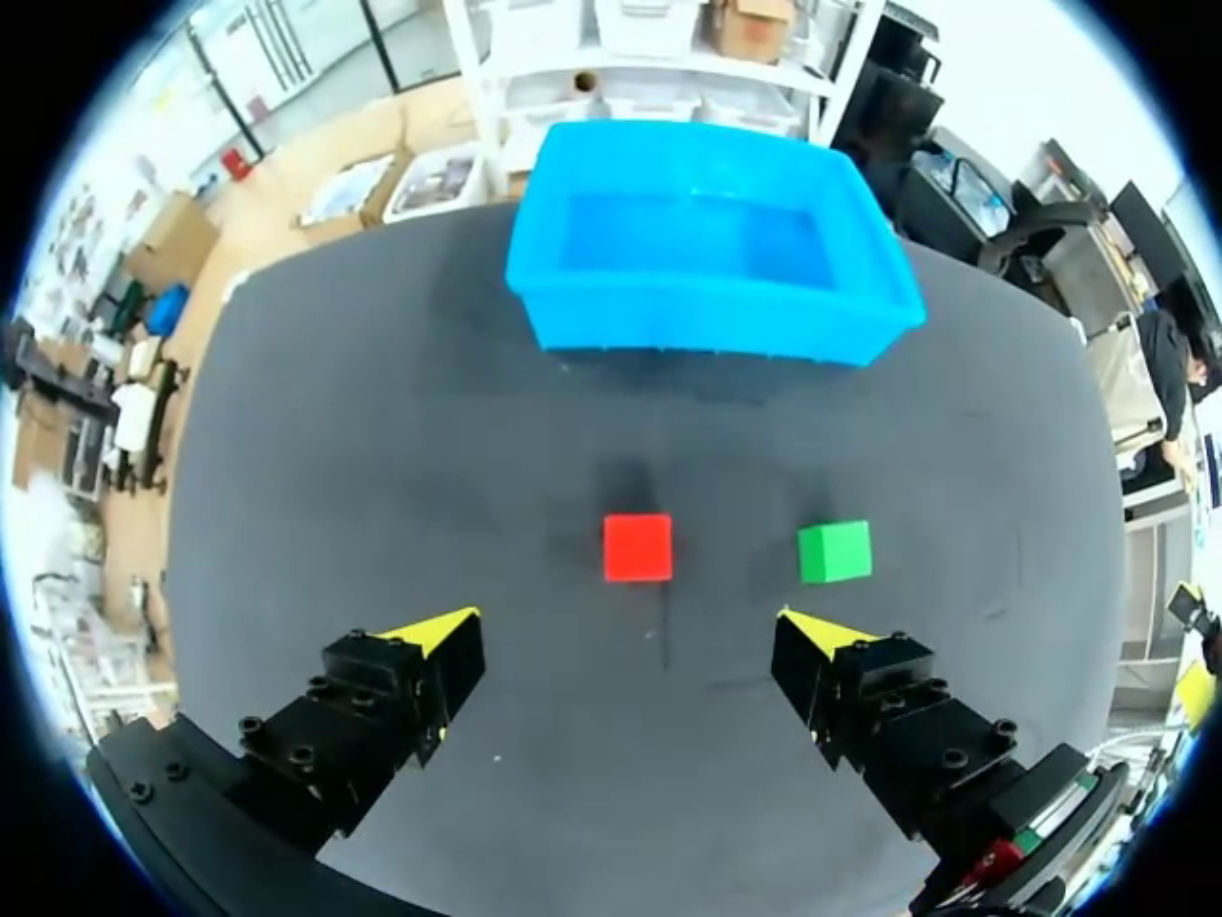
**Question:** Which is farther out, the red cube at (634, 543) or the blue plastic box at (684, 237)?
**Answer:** blue plastic box

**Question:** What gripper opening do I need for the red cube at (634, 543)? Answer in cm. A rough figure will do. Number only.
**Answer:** 3

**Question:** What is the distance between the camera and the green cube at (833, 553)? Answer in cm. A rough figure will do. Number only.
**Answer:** 18

